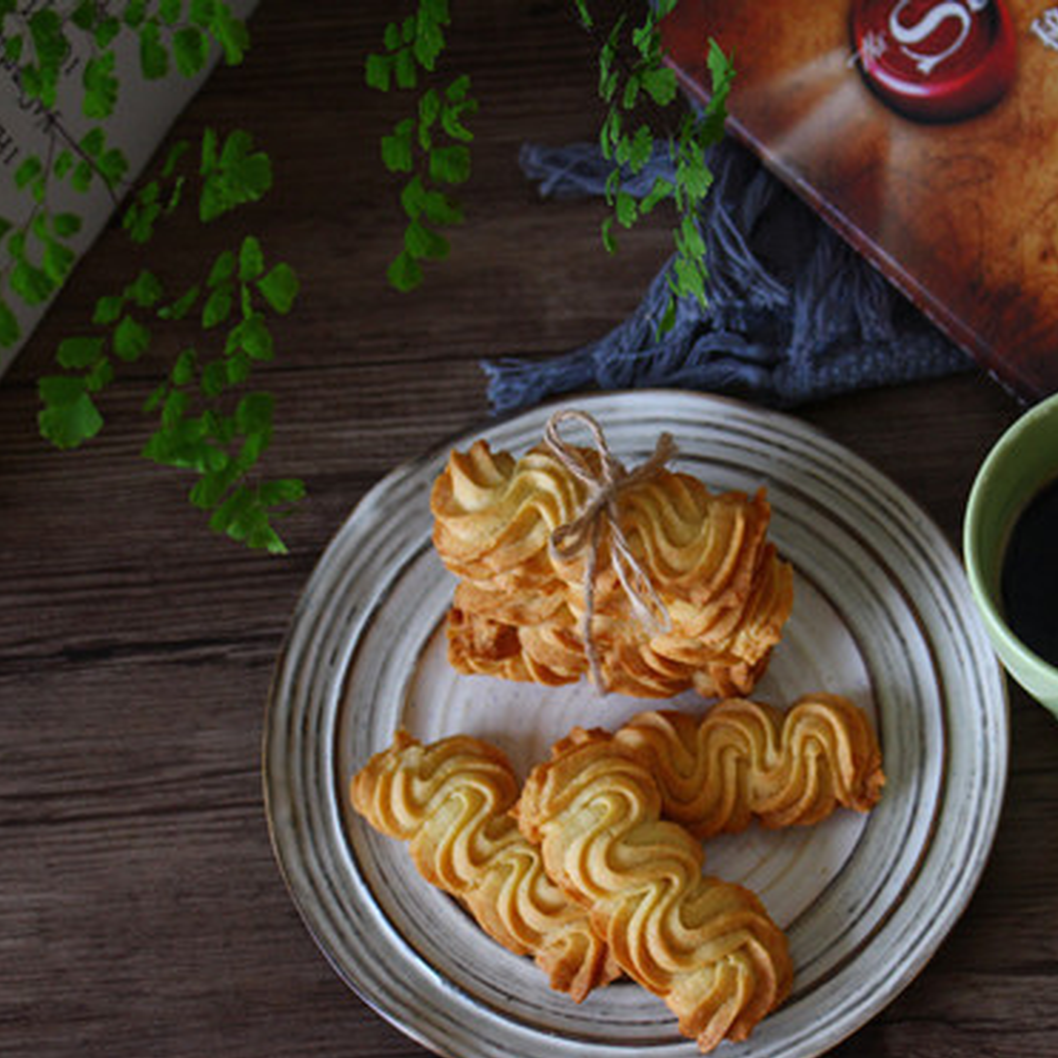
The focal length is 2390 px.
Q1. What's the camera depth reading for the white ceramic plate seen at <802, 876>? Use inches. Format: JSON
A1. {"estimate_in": 25.7}

